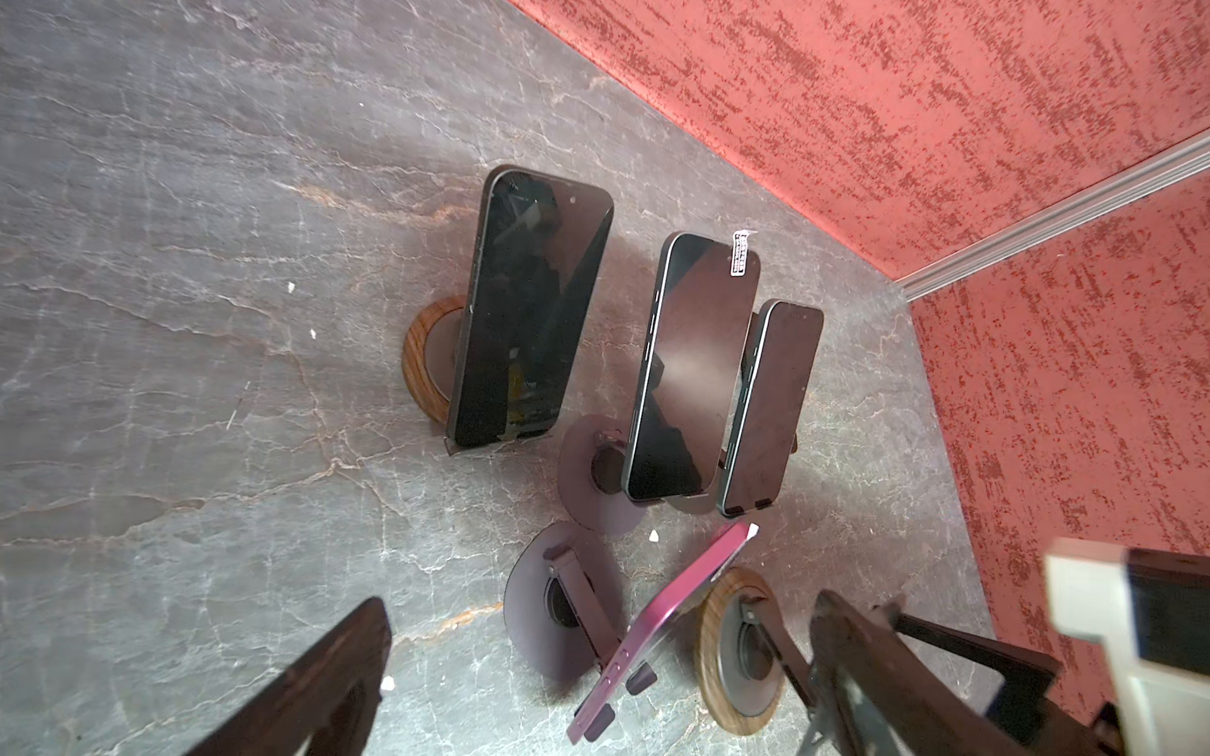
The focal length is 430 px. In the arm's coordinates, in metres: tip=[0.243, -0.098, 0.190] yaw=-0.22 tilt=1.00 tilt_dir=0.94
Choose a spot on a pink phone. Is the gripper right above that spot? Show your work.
Pink phone: at (682, 594)
Where the gripper would land: (420, 595)
Offset right in the picture ≈ 0.063 m
Offset up in the picture ≈ 0.002 m
Picture right, in the arm's axes = (cos(yaw), sin(yaw)) = (cos(-0.22), sin(-0.22)) = (0.976, -0.218)
Picture up, in the arm's axes = (-sin(yaw), cos(yaw)) = (0.218, 0.976)
Move = offset right × picture right + offset up × picture up = 0.063 × (0.976, -0.218) + 0.002 × (0.218, 0.976) = (0.062, -0.012) m
Goal = tip + move = (0.243, -0.098) + (0.062, -0.012) = (0.305, -0.110) m
Distance to move = √(0.062² + (-0.012)²) = 0.063 m
Lined up (within 0.02 m)? 0.063 ≥ 0.02, so no
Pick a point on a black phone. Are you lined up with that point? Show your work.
Black phone: at (544, 216)
Where the gripper would land: (420, 595)
Offset right in the picture ≈ 0.007 m
Offset up in the picture ≈ 0.156 m
Picture right, in the arm's axes = (cos(yaw), sin(yaw)) = (cos(-0.22), sin(-0.22)) = (0.976, -0.218)
Picture up, in the arm's axes = (-sin(yaw), cos(yaw)) = (0.218, 0.976)
Move = offset right × picture right + offset up × picture up = 0.007 × (0.976, -0.218) + 0.156 × (0.218, 0.976) = (0.041, 0.151) m
Goal = tip + move = (0.243, -0.098) + (0.041, 0.151) = (0.284, 0.053) m
Distance to move = √(0.041² + 0.151²) = 0.156 m
Lined up (within 0.02 m)? 0.156 ≥ 0.02, so no
